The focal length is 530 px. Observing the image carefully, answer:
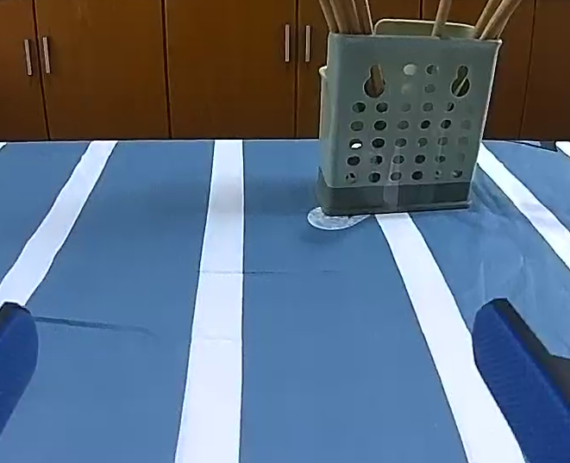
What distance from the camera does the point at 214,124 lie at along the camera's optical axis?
4.934 ft

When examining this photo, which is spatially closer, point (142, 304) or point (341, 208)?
point (142, 304)

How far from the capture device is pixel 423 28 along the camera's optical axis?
39.0cm

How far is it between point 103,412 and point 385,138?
10.48 inches

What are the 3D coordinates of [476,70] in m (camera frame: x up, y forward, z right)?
(0.114, 0.357, 0.142)

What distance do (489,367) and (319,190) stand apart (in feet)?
1.05

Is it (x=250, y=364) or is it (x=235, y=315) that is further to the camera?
(x=235, y=315)

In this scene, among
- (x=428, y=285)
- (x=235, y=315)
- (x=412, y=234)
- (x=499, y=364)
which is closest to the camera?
(x=499, y=364)

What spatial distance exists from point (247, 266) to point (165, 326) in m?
0.08

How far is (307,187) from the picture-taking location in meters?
0.44

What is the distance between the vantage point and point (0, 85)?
1347 mm

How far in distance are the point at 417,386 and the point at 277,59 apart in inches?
51.25

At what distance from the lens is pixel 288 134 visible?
1552 mm

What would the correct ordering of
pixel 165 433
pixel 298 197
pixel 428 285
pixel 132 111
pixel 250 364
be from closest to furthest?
pixel 165 433
pixel 250 364
pixel 428 285
pixel 298 197
pixel 132 111

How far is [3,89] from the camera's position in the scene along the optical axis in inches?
53.32

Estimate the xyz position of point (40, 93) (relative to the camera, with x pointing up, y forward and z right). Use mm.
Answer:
(386, 1380, -707)

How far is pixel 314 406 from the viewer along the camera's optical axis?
9.63 inches

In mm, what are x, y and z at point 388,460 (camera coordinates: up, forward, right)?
(-102, 216, 46)

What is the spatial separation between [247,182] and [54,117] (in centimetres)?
120.2

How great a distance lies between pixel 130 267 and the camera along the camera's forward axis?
0.34 metres

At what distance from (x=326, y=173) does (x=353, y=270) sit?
0.303 ft

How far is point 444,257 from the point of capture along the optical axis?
1.167 feet

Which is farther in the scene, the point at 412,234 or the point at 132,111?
the point at 132,111
